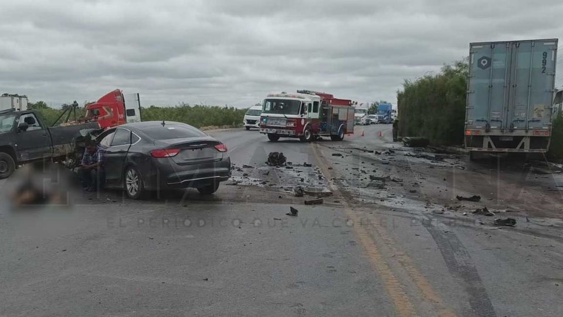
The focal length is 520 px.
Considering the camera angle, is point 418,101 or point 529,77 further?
point 418,101

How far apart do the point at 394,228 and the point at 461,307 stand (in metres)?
3.30

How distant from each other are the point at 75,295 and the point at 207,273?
1.34m

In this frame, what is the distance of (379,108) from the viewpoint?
3091 inches

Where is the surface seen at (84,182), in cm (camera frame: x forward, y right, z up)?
(1140, -430, -53)

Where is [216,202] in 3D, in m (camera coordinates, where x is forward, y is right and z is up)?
(10.08, -1.26, -0.84)

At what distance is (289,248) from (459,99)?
1938 centimetres

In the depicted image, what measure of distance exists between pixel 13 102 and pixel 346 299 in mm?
26876

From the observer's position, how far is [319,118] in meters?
29.7

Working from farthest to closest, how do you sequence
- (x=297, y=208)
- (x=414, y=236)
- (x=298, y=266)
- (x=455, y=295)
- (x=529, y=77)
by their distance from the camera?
(x=529, y=77) > (x=297, y=208) > (x=414, y=236) > (x=298, y=266) > (x=455, y=295)

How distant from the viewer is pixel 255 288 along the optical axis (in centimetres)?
514

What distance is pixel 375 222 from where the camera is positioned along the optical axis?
8.38m

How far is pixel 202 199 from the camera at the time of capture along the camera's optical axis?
10.3 meters

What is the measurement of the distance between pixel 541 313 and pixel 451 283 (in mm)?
926

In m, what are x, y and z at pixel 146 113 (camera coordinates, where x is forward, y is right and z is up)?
(58.97, -15.30, 5.14)

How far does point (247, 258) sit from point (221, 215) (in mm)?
2659

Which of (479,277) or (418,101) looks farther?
(418,101)

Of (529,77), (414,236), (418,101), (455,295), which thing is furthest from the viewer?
(418,101)

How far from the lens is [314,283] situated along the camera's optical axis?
532 centimetres

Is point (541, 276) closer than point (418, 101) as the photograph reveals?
Yes

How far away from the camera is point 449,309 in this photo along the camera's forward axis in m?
4.63

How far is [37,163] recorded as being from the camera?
13766mm

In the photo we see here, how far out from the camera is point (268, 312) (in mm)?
4547
